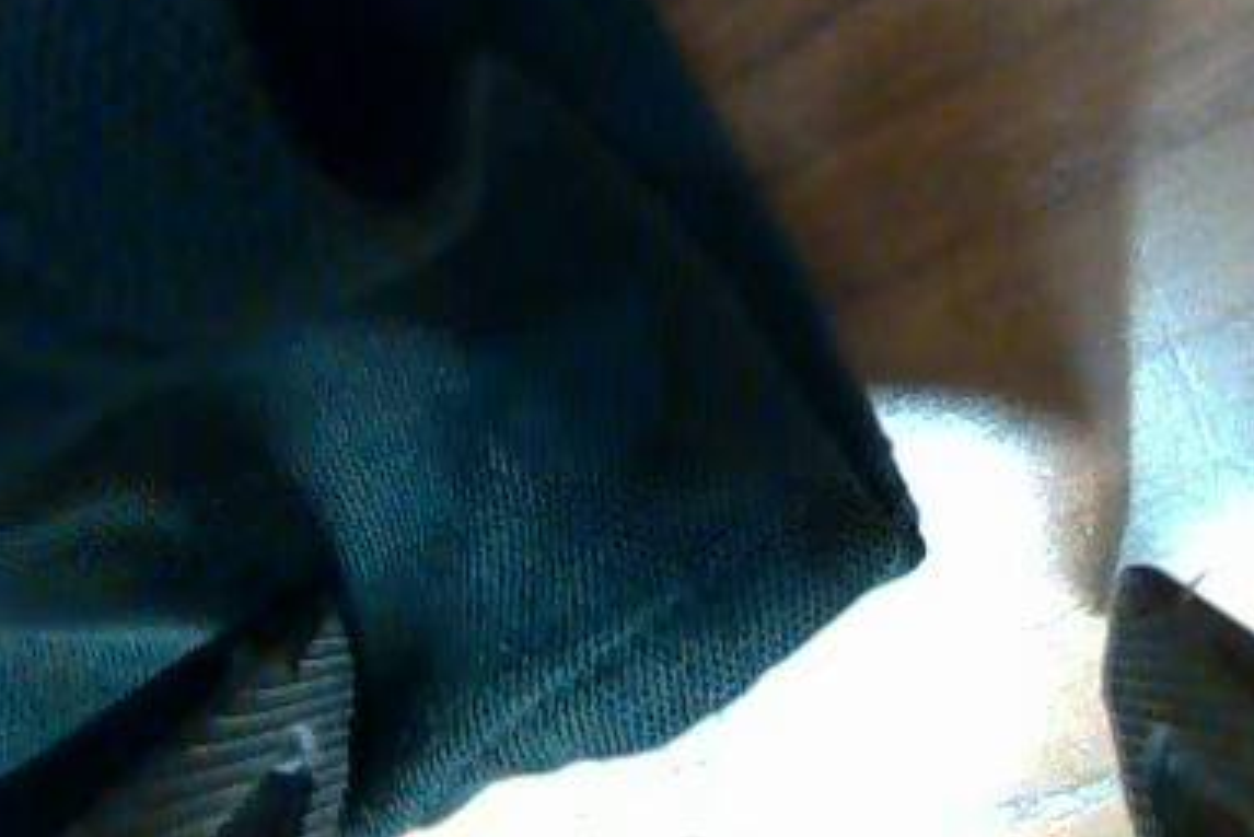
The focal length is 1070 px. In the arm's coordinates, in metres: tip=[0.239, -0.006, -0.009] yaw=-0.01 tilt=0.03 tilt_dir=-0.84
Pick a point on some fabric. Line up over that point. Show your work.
Fabric: pixel (152, 359)
Spot straight below the gripper: (720, 662)
Offset right in the image ≈ -0.044 m
Offset up in the image ≈ 0.031 m
Image right, in the arm's axes = (cos(yaw), sin(yaw)) = (cos(-0.01), sin(-0.01)) = (1.000, -0.010)
Image up, in the arm's axes = (-sin(yaw), cos(yaw)) = (0.010, 1.000)
Move = offset right · image right + offset up · image up = -0.044 · (1.000, -0.010) + 0.031 · (0.010, 1.000) = (-0.044, 0.031) m
Target = tip + move = (0.239, -0.006) + (-0.044, 0.031) = (0.195, 0.025) m
Length of the move = √((-0.044)² + 0.031²) = 0.054 m
Lined up to begin with (within 0.02 m)? 0.054 ≥ 0.02, so no
